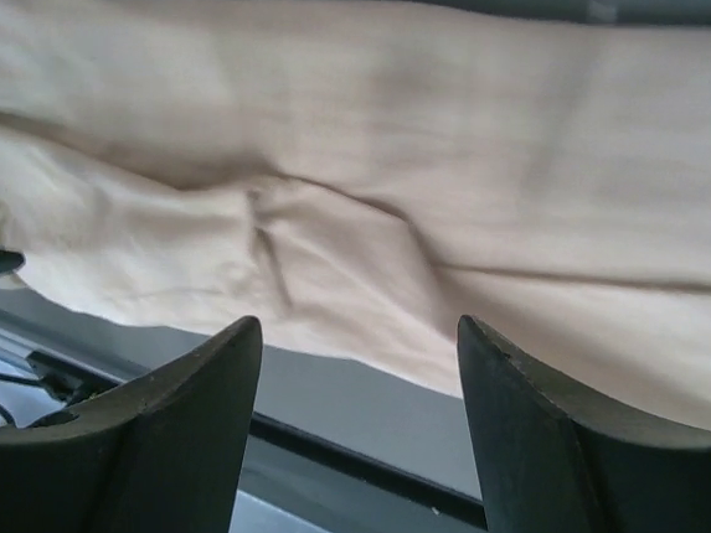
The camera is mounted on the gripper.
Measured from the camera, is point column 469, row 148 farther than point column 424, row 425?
No.
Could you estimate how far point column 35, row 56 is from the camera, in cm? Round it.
24
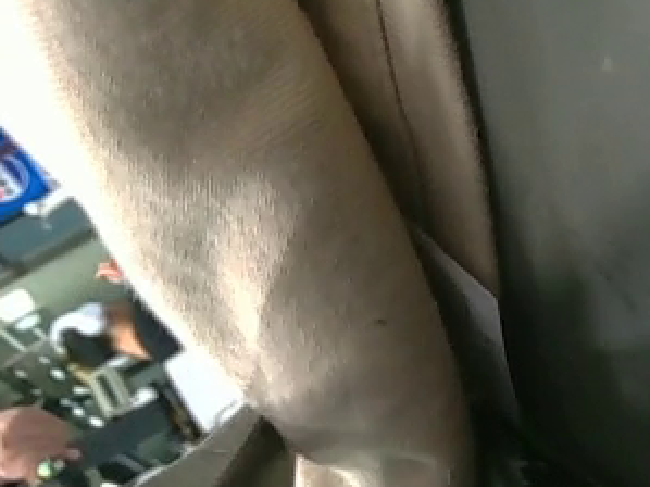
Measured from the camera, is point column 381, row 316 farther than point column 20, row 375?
No.
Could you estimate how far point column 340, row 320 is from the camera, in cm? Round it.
11
